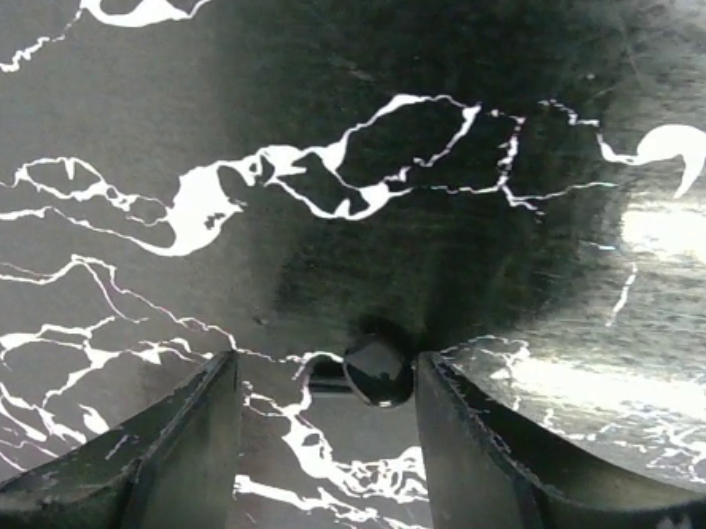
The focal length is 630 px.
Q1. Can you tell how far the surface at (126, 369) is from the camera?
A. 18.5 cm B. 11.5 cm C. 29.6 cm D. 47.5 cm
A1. A

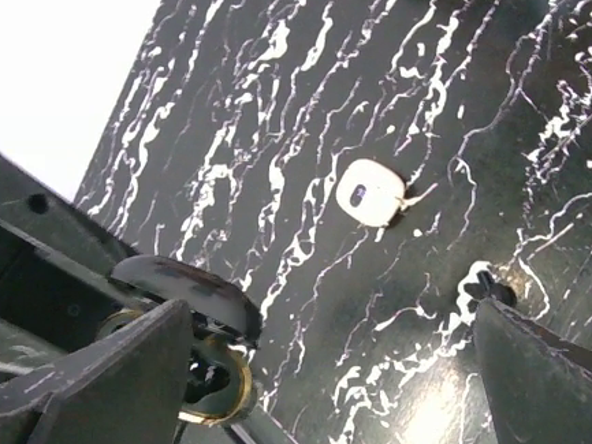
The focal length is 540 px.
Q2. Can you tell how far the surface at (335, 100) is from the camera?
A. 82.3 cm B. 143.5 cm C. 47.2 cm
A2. C

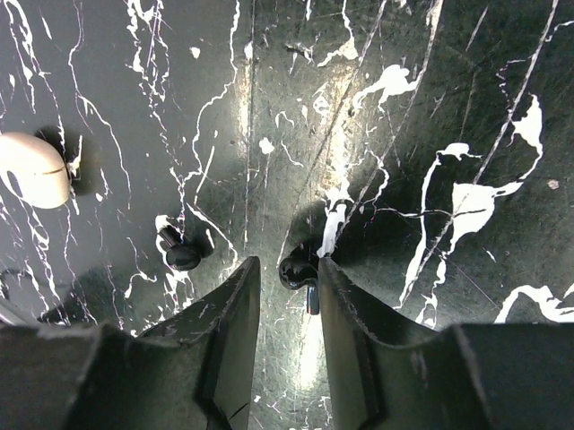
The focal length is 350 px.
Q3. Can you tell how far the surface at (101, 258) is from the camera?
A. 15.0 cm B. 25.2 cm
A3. B

